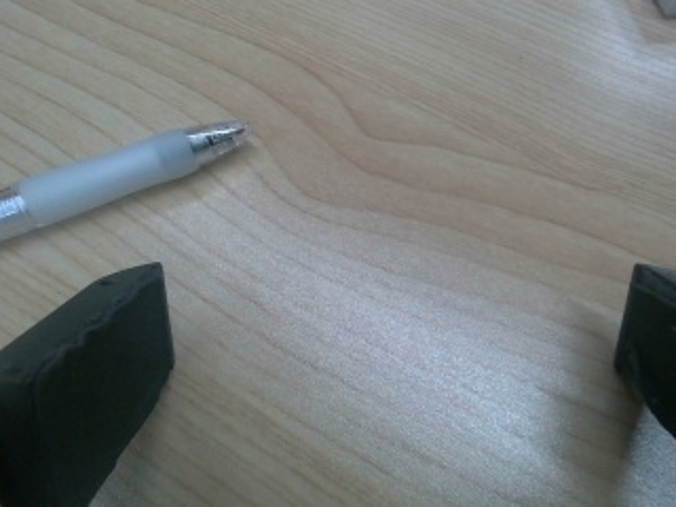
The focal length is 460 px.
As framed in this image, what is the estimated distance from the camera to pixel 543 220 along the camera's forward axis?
110 millimetres

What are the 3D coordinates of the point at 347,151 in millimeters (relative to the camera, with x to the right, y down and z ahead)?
(3, -27, 122)

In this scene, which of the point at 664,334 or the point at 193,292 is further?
the point at 193,292

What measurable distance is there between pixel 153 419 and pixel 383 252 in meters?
0.06

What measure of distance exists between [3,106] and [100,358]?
0.11m

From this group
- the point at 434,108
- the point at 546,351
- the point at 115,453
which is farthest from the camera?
the point at 434,108

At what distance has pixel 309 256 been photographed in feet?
0.35

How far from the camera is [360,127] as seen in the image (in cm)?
12.5

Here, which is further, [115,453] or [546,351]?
[546,351]

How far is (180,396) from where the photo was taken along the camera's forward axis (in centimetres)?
9.5

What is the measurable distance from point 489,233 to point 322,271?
0.135 ft

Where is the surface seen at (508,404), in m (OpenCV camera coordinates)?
(0.035, 0.031, 0.092)

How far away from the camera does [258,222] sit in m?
0.11

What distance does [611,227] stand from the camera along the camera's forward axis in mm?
109

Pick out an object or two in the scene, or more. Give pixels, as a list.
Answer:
- clear plastic pen [64,195]

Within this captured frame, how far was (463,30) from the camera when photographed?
0.14 m

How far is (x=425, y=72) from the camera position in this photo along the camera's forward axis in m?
0.13

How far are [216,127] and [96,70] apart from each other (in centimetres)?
5.2
